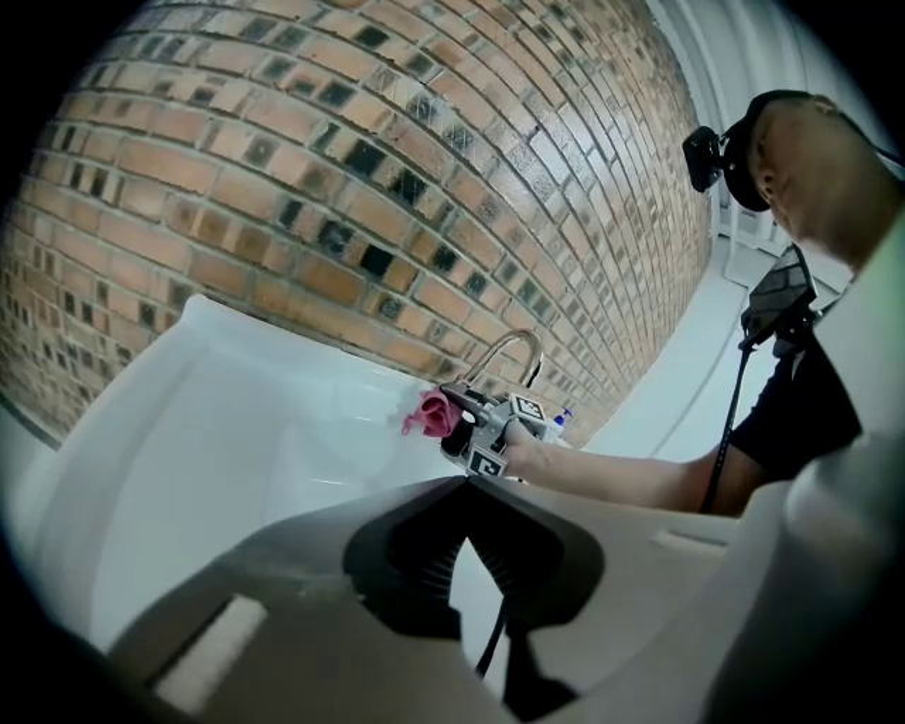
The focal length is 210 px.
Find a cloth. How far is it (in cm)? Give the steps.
Position in the image: (427, 415)
Edges: (417, 409), (452, 432)
Span in the image = sqrt((452 - 417)**2 + (432 - 409)**2) = 42 px
Physical span ~ 7.2 cm
Distance from the camera = focal length * physical span / span in the image = 210 * 7.2 / 42 = 36.0 cm
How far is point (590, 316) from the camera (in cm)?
59.7
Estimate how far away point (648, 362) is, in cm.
109.7
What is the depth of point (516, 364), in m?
0.578
